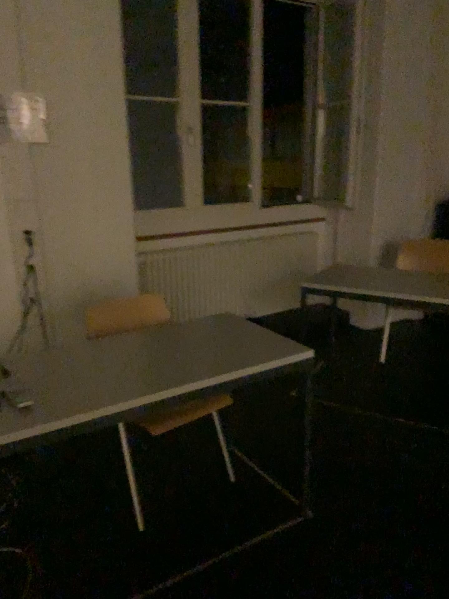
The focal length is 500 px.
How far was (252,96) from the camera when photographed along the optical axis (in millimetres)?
3795

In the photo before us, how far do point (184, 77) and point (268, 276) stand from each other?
1603 millimetres

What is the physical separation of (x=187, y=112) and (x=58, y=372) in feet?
7.85

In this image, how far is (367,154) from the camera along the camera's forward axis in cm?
397

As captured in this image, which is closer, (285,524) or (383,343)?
(285,524)

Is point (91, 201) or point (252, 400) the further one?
point (252, 400)

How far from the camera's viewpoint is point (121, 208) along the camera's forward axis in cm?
283

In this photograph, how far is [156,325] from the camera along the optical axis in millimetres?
2301

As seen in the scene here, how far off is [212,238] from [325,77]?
1691mm

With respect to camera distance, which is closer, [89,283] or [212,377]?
[212,377]

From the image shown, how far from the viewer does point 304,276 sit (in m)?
4.21

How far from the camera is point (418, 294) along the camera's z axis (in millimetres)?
2805

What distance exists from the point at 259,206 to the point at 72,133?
71.7 inches

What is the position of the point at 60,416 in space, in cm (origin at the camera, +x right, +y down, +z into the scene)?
(-47, 35, 144)

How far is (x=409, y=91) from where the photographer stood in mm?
3980

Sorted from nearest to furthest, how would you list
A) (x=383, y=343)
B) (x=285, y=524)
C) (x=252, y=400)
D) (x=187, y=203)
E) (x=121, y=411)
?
(x=121, y=411) → (x=285, y=524) → (x=252, y=400) → (x=187, y=203) → (x=383, y=343)

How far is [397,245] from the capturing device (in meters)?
4.22

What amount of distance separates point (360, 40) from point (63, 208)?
8.74 feet

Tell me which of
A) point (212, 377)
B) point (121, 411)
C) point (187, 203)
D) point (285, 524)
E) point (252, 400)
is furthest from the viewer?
point (187, 203)

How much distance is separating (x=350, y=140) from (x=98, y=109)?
2152 mm

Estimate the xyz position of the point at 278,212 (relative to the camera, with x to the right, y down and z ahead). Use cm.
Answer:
(45, -66, 415)

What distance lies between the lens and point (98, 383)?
1632 mm

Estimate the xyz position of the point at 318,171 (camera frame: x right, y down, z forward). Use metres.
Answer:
(0.82, -1.05, 4.33)
